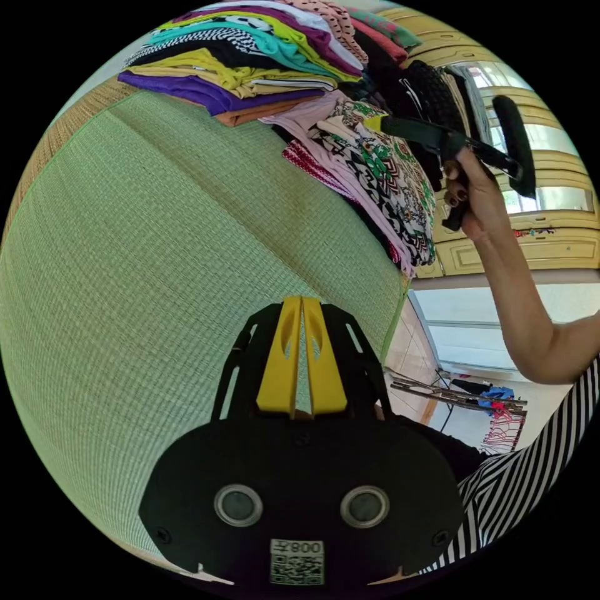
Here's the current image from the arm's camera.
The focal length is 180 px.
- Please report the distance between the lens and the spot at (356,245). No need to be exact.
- Roughly 0.40 metres.
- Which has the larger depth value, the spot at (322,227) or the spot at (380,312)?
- The spot at (380,312).
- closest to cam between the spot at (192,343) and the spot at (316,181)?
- The spot at (192,343).
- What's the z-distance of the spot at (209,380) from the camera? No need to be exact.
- Roughly 0.24 metres.
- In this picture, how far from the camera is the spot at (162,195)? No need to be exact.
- Roughly 0.17 metres.
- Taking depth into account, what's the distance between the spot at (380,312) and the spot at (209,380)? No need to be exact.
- Roughly 0.45 metres.
